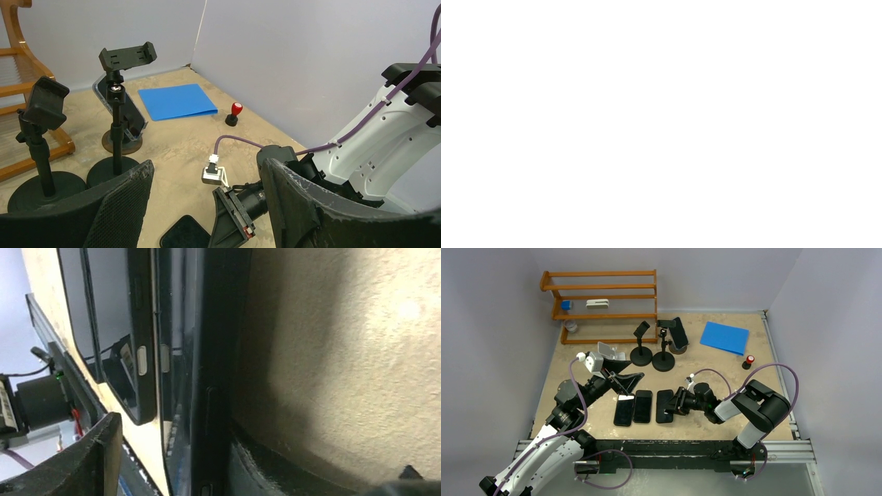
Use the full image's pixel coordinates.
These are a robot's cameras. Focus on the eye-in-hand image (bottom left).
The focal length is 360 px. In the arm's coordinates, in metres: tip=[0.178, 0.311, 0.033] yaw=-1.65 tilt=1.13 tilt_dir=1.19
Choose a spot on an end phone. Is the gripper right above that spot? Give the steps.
End phone: pixel (203, 326)
Going straight down, the gripper lands at: (213, 403)
Gap right in the picture ≈ 0.030 m (as if seen from straight overhead; perspective puts the point's pixel left of the landing spot)
Gap up in the picture ≈ 0.057 m
Picture right, in the arm's axes = (cos(yaw), sin(yaw)) = (cos(-1.65), sin(-1.65)) = (-0.079, -0.997)
Picture up, in the arm's axes = (-sin(yaw), cos(yaw)) = (0.997, -0.079)
Move = gap right × picture right + gap up × picture up = 0.030 × (-0.079, -0.997) + 0.057 × (0.997, -0.079) = (0.054, -0.034) m
New position = tip + move = (0.178, 0.311) + (0.054, -0.034) = (0.232, 0.277) m
Length of the move = √(0.054² + (-0.034)²) = 0.064 m
Lined up (within 0.02 m)? 0.064 ≥ 0.02, so no
